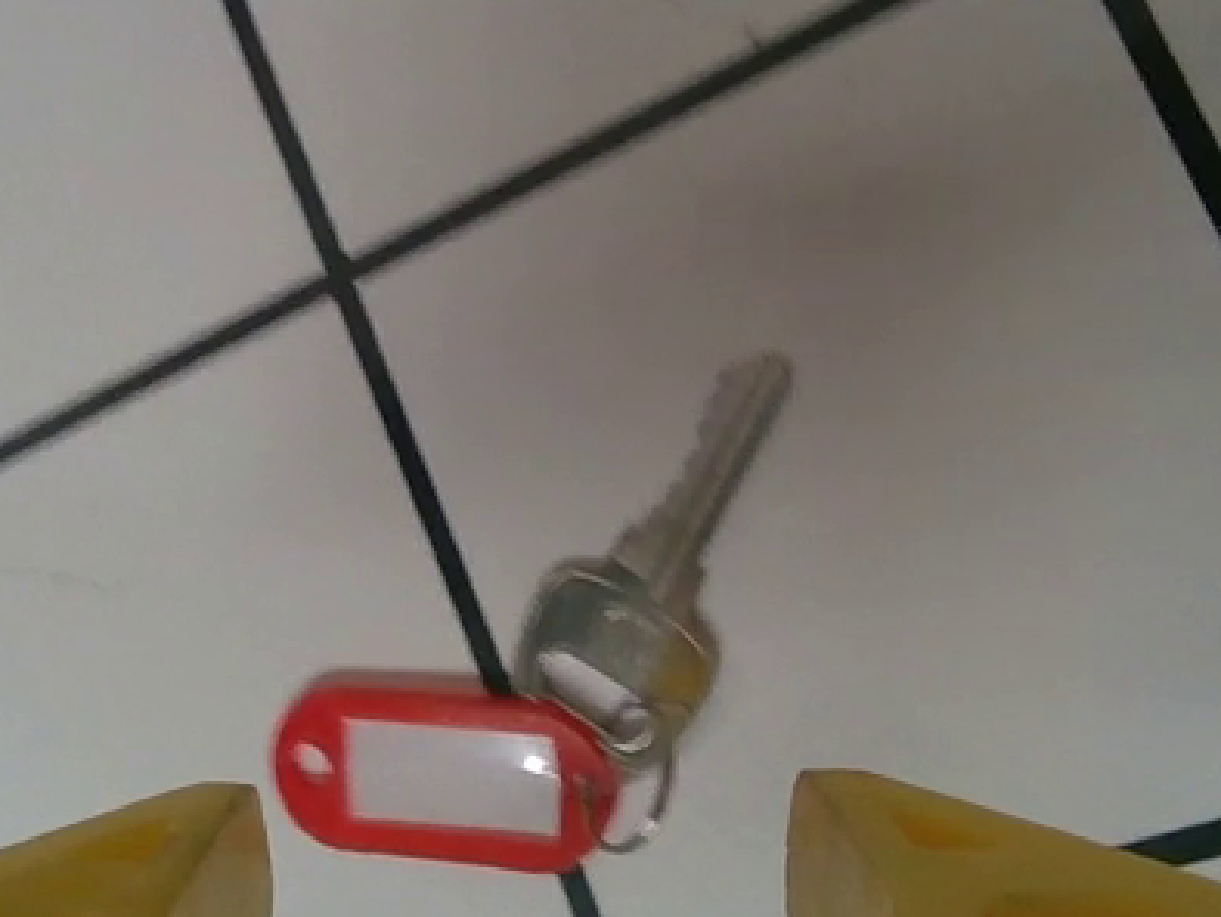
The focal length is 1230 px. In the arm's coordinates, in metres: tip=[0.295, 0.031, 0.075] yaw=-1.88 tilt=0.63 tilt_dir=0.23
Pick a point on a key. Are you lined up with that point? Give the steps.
Key: at (618, 642)
Spot straight below the gripper: (698, 702)
Offset right in the picture ≈ -0.010 m
Offset up in the picture ≈ 0.006 m
Picture right, in the arm's axes = (cos(yaw), sin(yaw)) = (cos(-1.88), sin(-1.88)) = (-0.304, -0.953)
Picture up, in the arm's axes = (-sin(yaw), cos(yaw)) = (0.953, -0.304)
Move = offset right * picture right + offset up * picture up = -0.010 * (-0.304, -0.953) + 0.006 * (0.953, -0.304) = (0.009, 0.008) m
Target = tip + move = (0.295, 0.031) + (0.009, 0.008) = (0.304, 0.039) m
Length of the move = sqrt(0.009^2 + 0.008^2) = 0.012 m
Lined up (within 0.02 m)? 0.012 < 0.02, so yes
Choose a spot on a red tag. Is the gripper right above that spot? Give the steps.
Red tag: at (419, 766)
Spot straight below the gripper: (698, 702)
Offset right in the picture ≈ -0.037 m
Offset up in the picture ≈ -0.011 m
Picture right, in the arm's axes = (cos(yaw), sin(yaw)) = (cos(-1.88), sin(-1.88)) = (-0.304, -0.953)
Picture up, in the arm's axes = (-sin(yaw), cos(yaw)) = (0.953, -0.304)
Move = offset right * picture right + offset up * picture up = -0.037 * (-0.304, -0.953) + (-0.011) * (0.953, -0.304) = (0.001, 0.039) m
Target = tip + move = (0.295, 0.031) + (0.001, 0.039) = (0.296, 0.070) m
Length of the move = sqrt(0.001^2 + 0.039^2) = 0.039 m
Lined up (within 0.02 m)? 0.039 >= 0.02, so no
